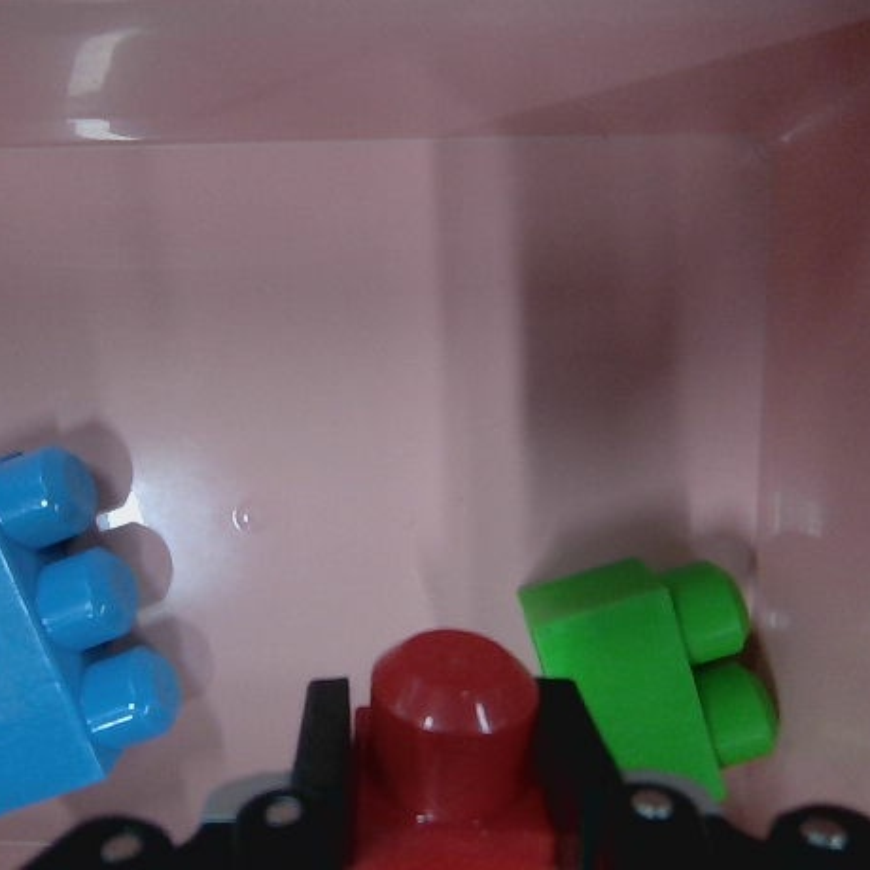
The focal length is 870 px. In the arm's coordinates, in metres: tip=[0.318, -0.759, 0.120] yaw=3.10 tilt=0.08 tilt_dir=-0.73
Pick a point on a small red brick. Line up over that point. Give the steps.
Small red brick: at (452, 721)
Spot straight below the gripper: (443, 738)
Gap right in the picture ~ 0.001 m
Gap up in the picture ~ 0.017 m
Picture right, in the arm's axes = (cos(yaw), sin(yaw)) = (cos(3.10), sin(3.10)) = (-0.999, 0.042)
Picture up, in the arm's axes = (-sin(yaw), cos(yaw)) = (-0.042, -0.999)
Move = gap right * picture right + gap up * picture up = 0.001 * (-0.999, 0.042) + 0.017 * (-0.042, -0.999) = (-0.002, -0.017) m
New position = tip + move = (0.318, -0.759) + (-0.002, -0.017) = (0.316, -0.776) m
Length of the move = sqrt((-0.002)**2 + (-0.017)**2) = 0.017 m
Already lined up (within 0.02 m)? 0.017 < 0.02, so yes
